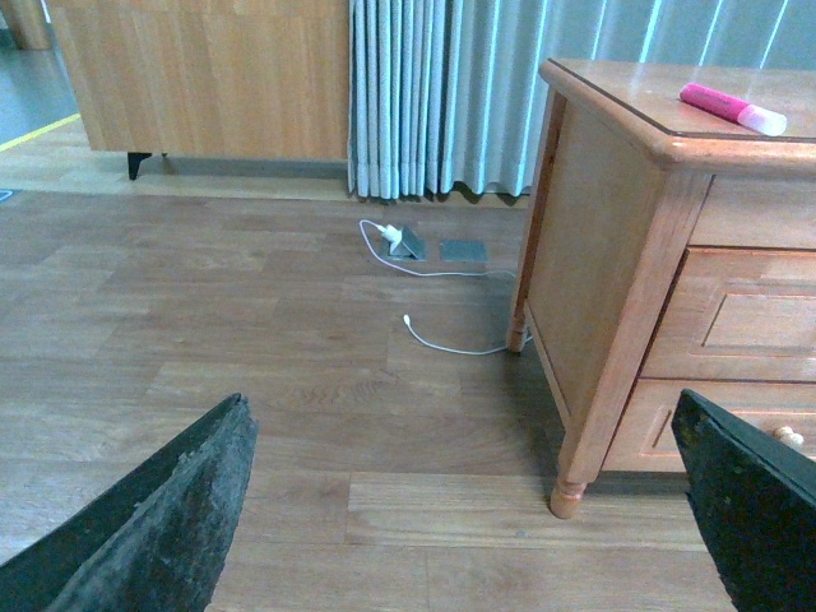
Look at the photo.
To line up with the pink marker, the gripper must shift right.
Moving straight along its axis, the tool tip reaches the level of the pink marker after 33.4 centimetres.
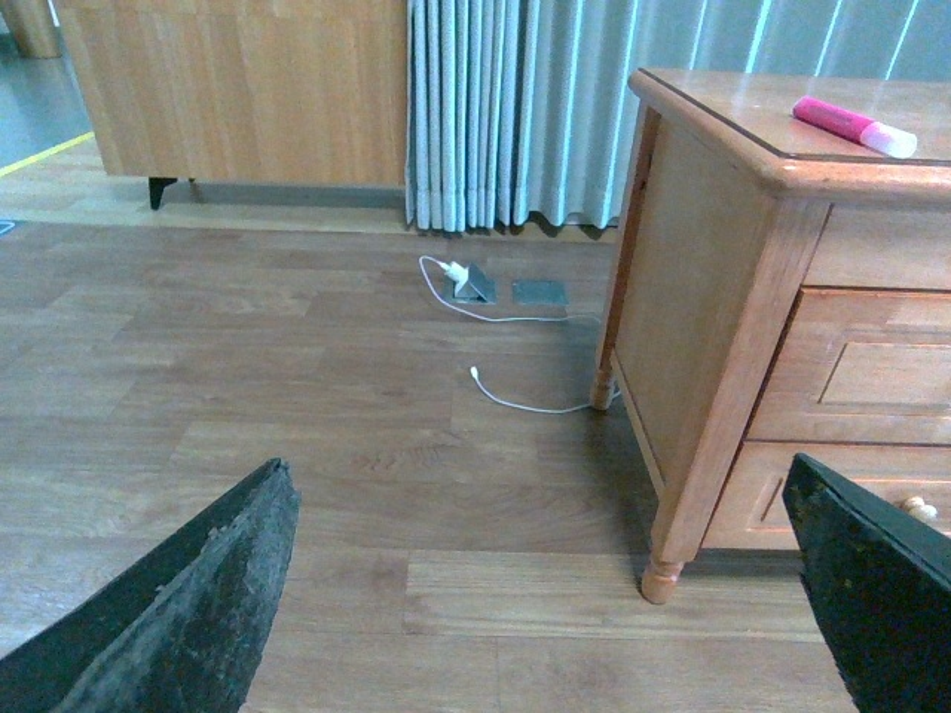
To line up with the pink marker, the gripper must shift right.
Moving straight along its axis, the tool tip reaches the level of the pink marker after 32.8 centimetres.
